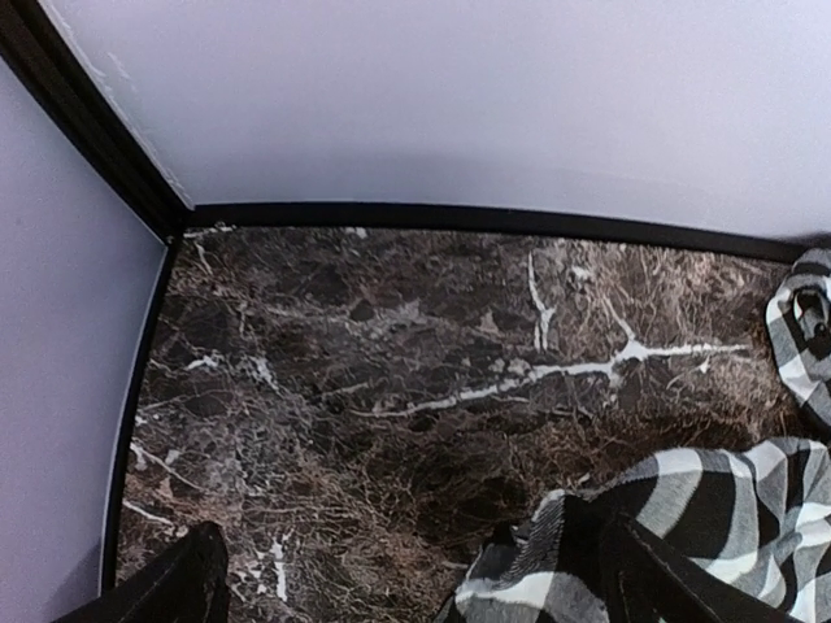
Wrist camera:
the cloth seen at (788, 338) L-R distance from jaws	Right by 30.4 cm
approach-axis distance from the gripper tips to the cloth seen at (788, 338)	17.2 cm
